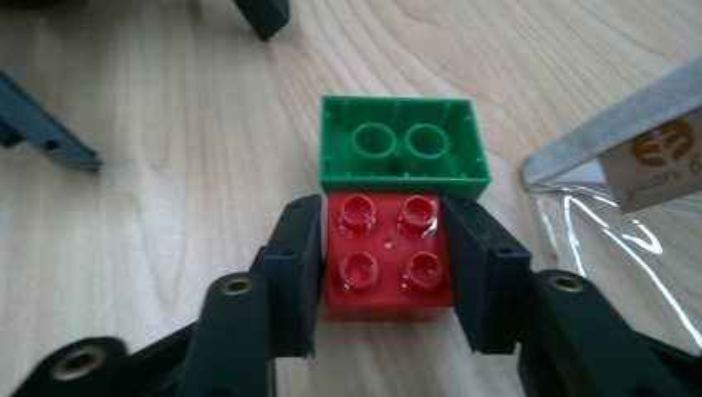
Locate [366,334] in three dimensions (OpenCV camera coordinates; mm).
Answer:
(5, 38, 101)

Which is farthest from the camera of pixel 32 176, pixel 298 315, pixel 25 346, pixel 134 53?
pixel 134 53

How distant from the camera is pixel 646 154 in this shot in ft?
0.28

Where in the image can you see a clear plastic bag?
[611,224]

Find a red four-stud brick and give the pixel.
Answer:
[389, 253]

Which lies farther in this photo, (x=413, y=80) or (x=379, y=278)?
(x=413, y=80)

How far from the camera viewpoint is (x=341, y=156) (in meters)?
0.10

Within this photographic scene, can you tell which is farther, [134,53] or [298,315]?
[134,53]

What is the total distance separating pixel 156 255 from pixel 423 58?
0.13 meters

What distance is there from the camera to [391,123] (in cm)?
9.9

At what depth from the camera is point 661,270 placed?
0.380 feet

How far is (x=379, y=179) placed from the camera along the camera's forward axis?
0.09m

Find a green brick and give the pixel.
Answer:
[403, 148]

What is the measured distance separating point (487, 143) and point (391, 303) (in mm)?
86

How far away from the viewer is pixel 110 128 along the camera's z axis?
0.13m

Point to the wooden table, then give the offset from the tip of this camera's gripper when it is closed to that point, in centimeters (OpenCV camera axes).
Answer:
(166, 199), offset (-6.9, -0.6, 0.5)

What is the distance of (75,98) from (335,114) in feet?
0.36

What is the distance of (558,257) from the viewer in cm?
11.6

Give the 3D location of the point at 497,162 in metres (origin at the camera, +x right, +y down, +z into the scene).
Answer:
(0.055, -0.013, 0.133)

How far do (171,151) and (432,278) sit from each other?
101 millimetres

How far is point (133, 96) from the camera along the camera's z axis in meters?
0.14
